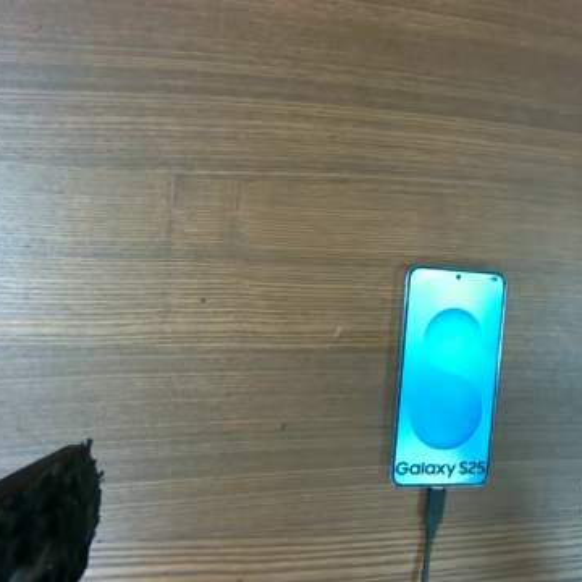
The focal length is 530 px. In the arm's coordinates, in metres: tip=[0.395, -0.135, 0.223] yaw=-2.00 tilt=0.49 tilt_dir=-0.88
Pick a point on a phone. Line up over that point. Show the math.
Phone: at (455, 299)
Where the gripper would land: (264, 337)
Offset right in the picture ≈ 0.123 m
Offset up in the picture ≈ 0.024 m
Picture right, in the arm's axes = (cos(yaw), sin(yaw)) = (cos(-2.00), sin(-2.00)) = (-0.416, -0.909)
Picture up, in the arm's axes = (-sin(yaw), cos(yaw)) = (0.909, -0.416)
Move = offset right × picture right + offset up × picture up = 0.123 × (-0.416, -0.909) + 0.024 × (0.909, -0.416) = (-0.029, -0.122) m
Goal = tip + move = (0.395, -0.135) + (-0.029, -0.122) = (0.366, -0.257) m
Length of the move = √((-0.029)² + (-0.122)²) = 0.125 m
Already lined up (within 0.02 m)? 0.125 ≥ 0.02, so no
